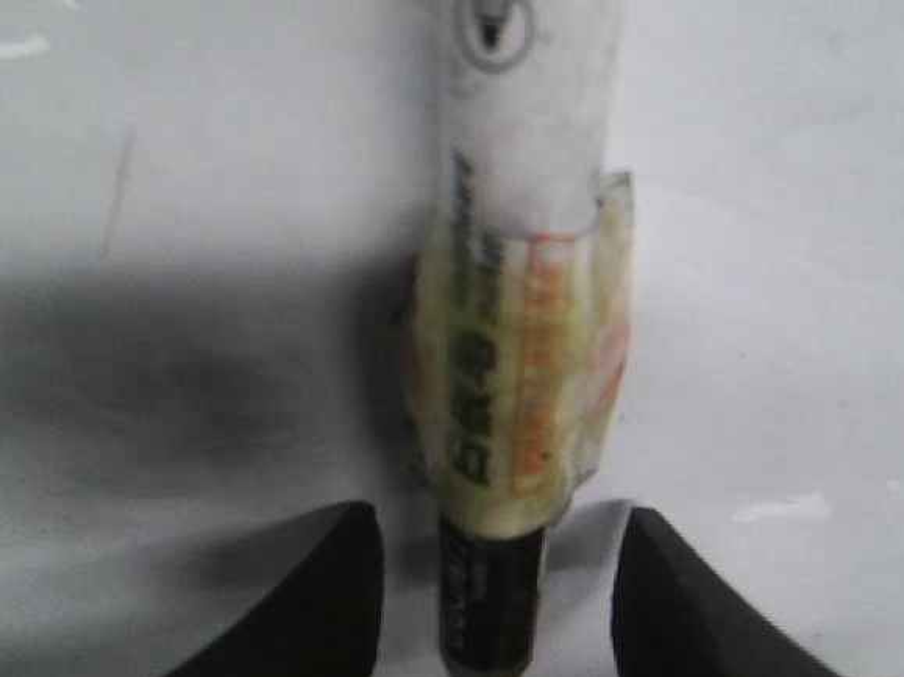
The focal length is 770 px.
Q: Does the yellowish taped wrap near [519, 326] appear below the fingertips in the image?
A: no
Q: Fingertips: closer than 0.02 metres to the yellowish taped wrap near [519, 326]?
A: no
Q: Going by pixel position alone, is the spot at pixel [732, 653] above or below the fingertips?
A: below
